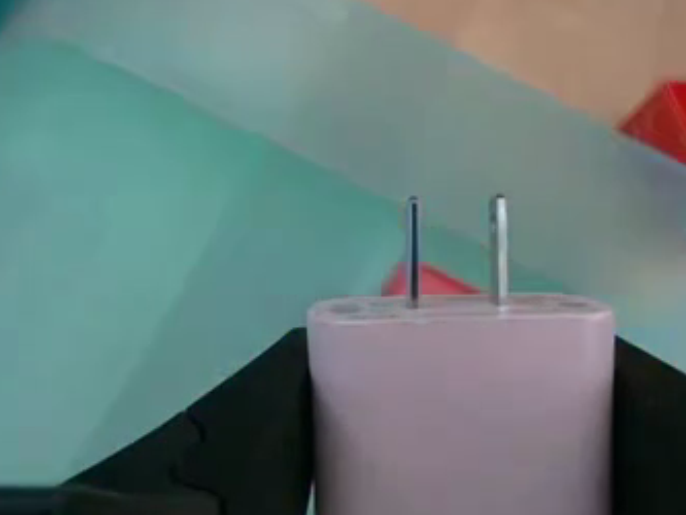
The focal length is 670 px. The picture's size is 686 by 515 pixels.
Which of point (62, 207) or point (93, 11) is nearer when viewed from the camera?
point (62, 207)

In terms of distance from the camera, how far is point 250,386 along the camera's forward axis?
0.083 meters

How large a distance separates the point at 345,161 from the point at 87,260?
3.67 inches

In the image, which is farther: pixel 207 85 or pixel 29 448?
pixel 207 85

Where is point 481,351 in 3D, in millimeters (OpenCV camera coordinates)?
(17, 12, 82)

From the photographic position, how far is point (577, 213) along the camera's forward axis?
23.8 centimetres

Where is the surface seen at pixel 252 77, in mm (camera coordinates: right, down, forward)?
(-33, -66, 247)

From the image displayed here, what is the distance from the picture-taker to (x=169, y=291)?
204mm

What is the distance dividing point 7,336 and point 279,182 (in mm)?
95

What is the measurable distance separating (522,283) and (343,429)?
0.168 metres

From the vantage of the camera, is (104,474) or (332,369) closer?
(104,474)

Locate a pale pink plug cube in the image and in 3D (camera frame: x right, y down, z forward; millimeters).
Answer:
(458, 427), at (14, 21, 83)

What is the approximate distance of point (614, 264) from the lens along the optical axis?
0.786 ft

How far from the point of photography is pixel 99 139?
0.723 ft

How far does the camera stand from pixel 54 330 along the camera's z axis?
19.1cm

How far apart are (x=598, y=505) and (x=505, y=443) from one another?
0.015 m

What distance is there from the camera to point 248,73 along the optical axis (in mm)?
247

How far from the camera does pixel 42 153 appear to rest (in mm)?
213
